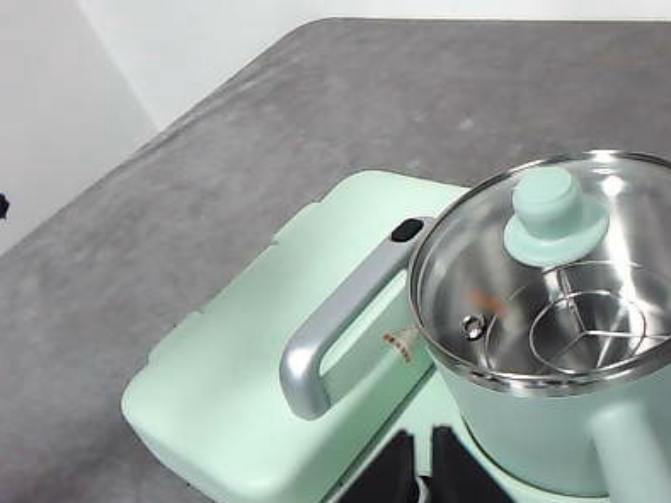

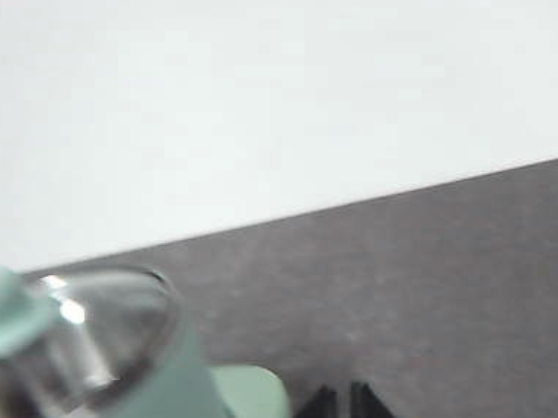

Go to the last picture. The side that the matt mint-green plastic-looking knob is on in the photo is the left.
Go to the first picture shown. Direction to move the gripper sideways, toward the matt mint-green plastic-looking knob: right.
